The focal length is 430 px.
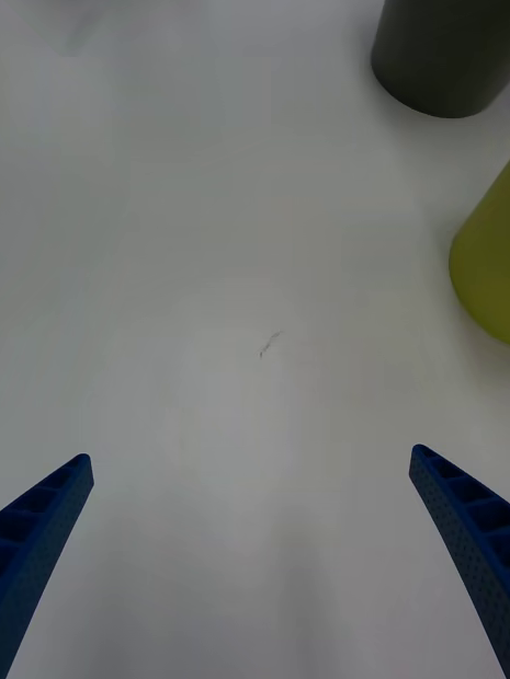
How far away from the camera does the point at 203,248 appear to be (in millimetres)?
393

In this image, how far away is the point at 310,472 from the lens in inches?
12.91

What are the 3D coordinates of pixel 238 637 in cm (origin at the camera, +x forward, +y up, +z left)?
(27.9, -19.6, 1.1)

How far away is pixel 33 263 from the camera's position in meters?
0.365

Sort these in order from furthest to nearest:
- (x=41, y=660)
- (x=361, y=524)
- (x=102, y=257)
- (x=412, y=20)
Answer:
(x=412, y=20), (x=102, y=257), (x=361, y=524), (x=41, y=660)

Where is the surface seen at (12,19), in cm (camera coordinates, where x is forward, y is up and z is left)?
(46.6, 35.3, 26.6)

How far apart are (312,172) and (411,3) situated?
0.618 ft

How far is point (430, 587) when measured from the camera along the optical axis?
1.016 feet

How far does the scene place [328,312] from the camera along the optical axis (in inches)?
15.13

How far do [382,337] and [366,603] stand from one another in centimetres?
20.7

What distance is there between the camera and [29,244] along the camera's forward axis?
1.218 feet

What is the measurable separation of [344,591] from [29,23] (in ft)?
2.078

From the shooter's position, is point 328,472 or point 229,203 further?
point 229,203

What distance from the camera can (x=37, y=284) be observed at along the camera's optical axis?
35.8cm

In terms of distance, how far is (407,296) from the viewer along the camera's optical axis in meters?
0.403

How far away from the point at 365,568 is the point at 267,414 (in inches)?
5.16

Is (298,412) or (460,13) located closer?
(298,412)

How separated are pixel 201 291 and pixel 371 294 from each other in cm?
15.5

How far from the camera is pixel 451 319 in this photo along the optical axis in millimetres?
402

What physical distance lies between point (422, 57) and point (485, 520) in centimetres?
49.0

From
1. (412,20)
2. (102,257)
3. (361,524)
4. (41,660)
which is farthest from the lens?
(412,20)

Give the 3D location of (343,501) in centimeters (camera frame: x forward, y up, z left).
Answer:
(32.3, -12.1, -6.7)
